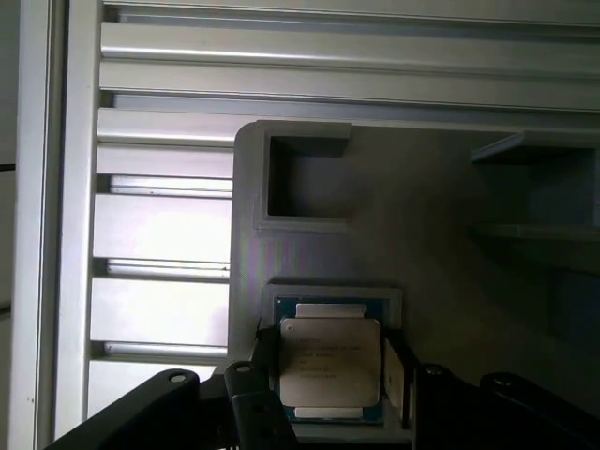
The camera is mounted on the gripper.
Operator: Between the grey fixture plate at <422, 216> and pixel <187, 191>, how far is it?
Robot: 0.109 metres
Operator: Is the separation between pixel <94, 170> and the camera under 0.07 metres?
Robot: no
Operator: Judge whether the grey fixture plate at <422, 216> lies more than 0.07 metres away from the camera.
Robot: yes
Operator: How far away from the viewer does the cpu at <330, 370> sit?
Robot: 0.155 metres
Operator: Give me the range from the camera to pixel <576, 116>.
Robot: 0.173 metres
